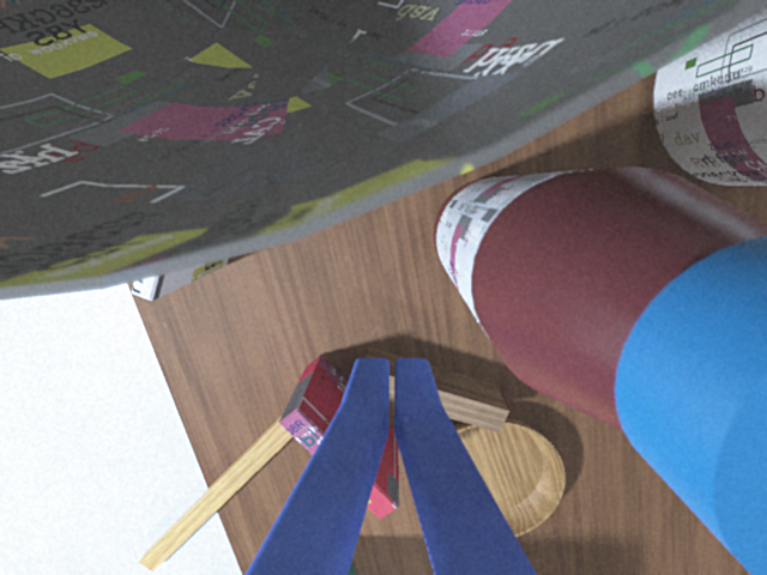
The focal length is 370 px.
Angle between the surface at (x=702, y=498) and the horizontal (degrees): 90
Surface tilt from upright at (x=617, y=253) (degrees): 19
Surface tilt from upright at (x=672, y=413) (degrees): 0
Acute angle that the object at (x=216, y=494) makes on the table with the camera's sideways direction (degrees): 47
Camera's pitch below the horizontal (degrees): 75
